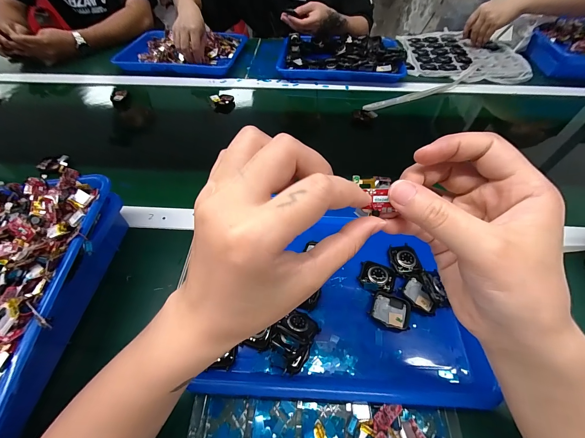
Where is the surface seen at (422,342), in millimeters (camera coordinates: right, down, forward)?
(147, 140, 300)

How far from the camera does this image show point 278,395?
0.276 meters

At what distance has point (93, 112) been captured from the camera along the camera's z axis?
1157 millimetres

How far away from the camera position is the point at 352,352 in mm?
294

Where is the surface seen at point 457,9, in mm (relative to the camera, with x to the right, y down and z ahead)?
(1214, -1540, 1945)

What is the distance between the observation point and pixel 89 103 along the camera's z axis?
112.2 centimetres

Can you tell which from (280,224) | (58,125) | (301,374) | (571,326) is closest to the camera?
(280,224)

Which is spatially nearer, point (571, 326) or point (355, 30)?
point (571, 326)

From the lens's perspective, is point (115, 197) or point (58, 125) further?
point (58, 125)

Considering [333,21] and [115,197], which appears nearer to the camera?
[115,197]

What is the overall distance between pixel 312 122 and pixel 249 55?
18.68 inches

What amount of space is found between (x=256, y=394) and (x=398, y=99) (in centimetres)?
65.3

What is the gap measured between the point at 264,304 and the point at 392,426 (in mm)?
219

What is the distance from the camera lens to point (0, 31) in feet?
2.315

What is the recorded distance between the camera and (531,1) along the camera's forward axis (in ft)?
2.124

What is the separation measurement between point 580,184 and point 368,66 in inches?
28.43

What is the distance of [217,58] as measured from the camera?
777 mm

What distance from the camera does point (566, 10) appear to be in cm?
65.4

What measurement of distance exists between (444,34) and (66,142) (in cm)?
145.1

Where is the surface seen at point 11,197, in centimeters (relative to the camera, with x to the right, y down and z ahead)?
(-37.4, -2.9, 35.3)

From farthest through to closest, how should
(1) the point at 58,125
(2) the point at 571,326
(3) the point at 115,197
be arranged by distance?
(1) the point at 58,125 > (3) the point at 115,197 > (2) the point at 571,326

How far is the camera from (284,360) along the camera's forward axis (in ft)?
0.908

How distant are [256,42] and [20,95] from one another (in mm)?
748
